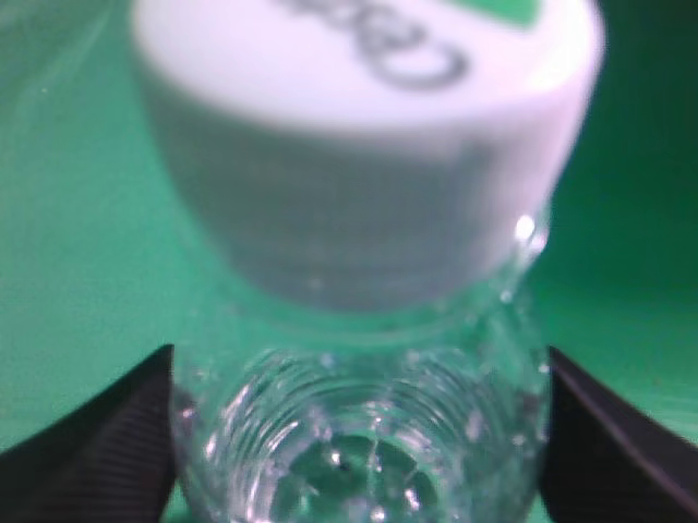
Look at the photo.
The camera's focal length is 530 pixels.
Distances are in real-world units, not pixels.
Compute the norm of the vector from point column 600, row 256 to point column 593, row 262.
approx. 0.2 inches
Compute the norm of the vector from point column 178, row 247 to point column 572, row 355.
approx. 7.3 inches
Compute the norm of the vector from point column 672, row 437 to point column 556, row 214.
approx. 8.1 inches
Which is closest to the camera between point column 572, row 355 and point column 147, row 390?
point column 147, row 390
